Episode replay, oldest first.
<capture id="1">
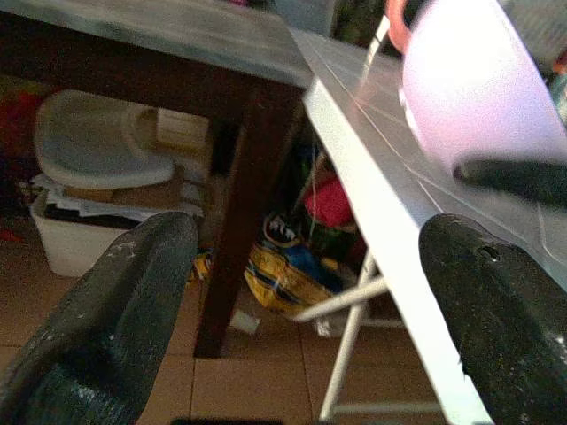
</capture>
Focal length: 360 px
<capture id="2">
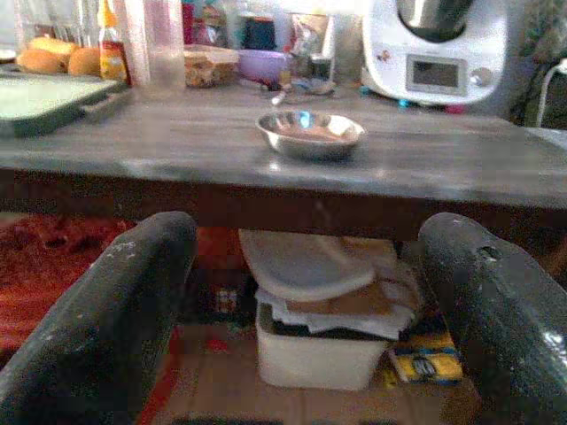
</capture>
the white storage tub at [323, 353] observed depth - 32.2 inches
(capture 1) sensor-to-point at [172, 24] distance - 16.8 inches
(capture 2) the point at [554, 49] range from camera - 31.5 inches
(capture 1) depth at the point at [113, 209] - 30.5 inches
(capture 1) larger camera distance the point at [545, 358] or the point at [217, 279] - the point at [217, 279]
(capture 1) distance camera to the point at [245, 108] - 17.7 inches
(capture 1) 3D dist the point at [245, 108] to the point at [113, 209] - 18.6 inches
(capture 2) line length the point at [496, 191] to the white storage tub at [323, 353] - 22.4 inches
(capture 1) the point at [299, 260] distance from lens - 33.1 inches
